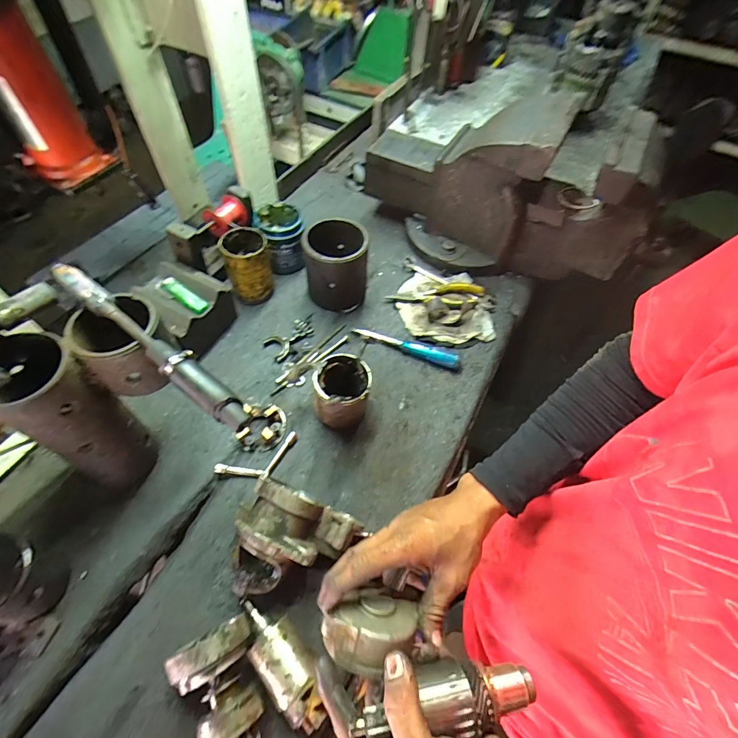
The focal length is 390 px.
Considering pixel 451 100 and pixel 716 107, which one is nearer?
pixel 451 100

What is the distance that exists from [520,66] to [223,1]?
40.89 inches

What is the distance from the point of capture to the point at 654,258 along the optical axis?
73.0cm

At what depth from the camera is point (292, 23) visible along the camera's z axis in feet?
5.435

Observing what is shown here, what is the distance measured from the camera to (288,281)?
2.586 ft

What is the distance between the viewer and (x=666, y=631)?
0.757 feet

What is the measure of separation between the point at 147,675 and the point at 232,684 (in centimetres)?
10.8

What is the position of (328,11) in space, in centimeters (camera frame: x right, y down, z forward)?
(-14.2, -127.1, 139.1)

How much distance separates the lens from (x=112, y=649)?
17.73 inches

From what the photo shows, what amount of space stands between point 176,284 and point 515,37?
4.849ft

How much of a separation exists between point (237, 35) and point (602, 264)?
2.647ft

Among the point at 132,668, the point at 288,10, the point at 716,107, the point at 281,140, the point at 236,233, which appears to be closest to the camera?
the point at 132,668

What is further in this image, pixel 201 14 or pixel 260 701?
pixel 201 14

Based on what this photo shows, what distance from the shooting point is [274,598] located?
1.565 ft

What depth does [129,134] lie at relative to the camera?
1.003 metres

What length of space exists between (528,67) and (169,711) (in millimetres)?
1819

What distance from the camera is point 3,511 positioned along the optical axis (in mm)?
517

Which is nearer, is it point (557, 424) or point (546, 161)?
point (557, 424)

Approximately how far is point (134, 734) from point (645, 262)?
101.1 cm

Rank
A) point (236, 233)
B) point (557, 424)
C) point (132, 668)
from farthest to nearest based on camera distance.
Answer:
point (236, 233) → point (132, 668) → point (557, 424)

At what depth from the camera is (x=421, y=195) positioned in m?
0.790

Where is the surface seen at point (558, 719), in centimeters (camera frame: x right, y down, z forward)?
(18.4, 34.1, 38.1)

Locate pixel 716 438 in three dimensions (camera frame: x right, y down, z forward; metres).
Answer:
(0.187, 0.037, 0.211)
